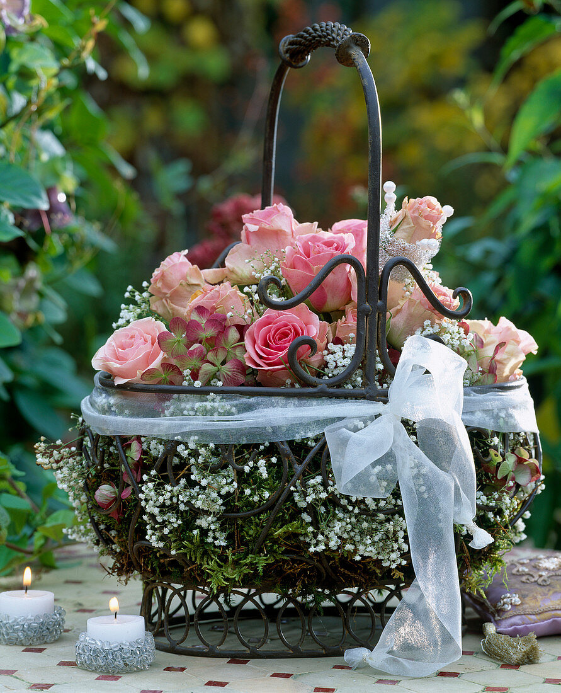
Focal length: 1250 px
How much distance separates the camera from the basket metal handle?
Roughly 83.8 cm.

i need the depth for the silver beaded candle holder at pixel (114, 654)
Roughly 84.0 cm.

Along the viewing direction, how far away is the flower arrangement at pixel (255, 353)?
Roughly 83.7 cm.

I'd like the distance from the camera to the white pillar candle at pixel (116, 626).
Roughly 84.0 cm.

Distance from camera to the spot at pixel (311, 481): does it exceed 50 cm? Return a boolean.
True

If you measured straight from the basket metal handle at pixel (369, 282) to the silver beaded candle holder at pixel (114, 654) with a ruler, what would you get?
Roughly 30.3 cm.

